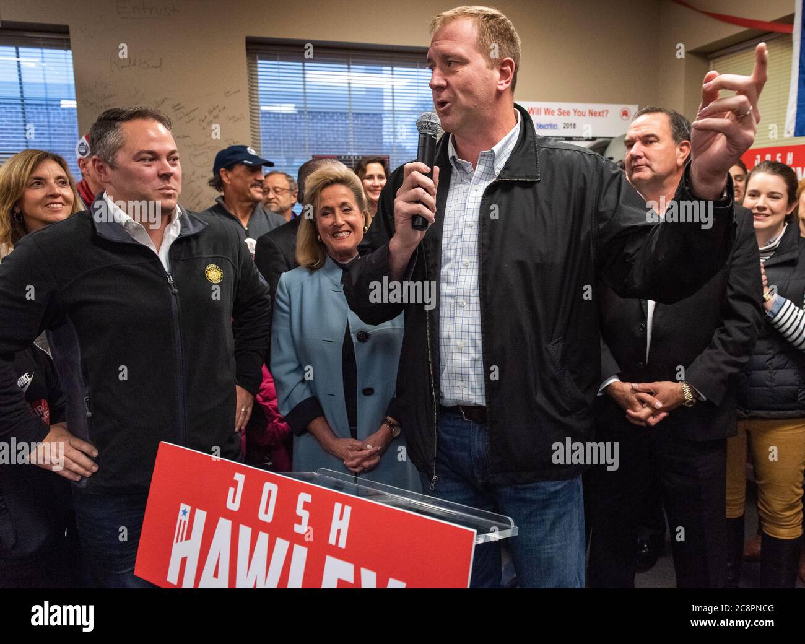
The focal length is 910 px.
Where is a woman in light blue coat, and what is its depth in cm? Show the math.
Position in the image: (337, 347)
Opposite edges: (314, 173), (353, 472)
Apparent size = √((353 − 314)² + (472 − 173)²) = 302 px
Physical size ≈ 81.8 cm
Distance = focal length × physical size / apparent size = 910 × 81.8 / 302 = 246.5 cm
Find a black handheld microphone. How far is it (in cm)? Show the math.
Position in the image: (426, 153)
Opposite edges: (418, 230), (430, 112)
Apparent size = √((430 − 418)² + (230 − 112)²) = 119 px
Physical size ≈ 24.6 cm
Distance = focal length × physical size / apparent size = 910 × 24.6 / 119 = 188.1 cm
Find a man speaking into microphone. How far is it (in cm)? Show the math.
Position in the image: (526, 288)
Opposite edges: (478, 582), (510, 23)
Apparent size = √((510 − 478)² + (582 − 23)²) = 560 px
Physical size ≈ 117.8 cm
Distance = focal length × physical size / apparent size = 910 × 117.8 / 560 = 191.4 cm
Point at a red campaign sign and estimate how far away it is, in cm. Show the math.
Position in the image: (284, 532)
Opposite edges: (147, 513), (470, 558)
Apparent size = √((470 − 147)² + (558 − 513)²) = 326 px
Physical size ≈ 58.0 cm
Distance = focal length × physical size / apparent size = 910 × 58.0 / 326 = 161.9 cm
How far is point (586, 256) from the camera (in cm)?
191.8
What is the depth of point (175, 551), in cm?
172.9
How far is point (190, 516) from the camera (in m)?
1.73
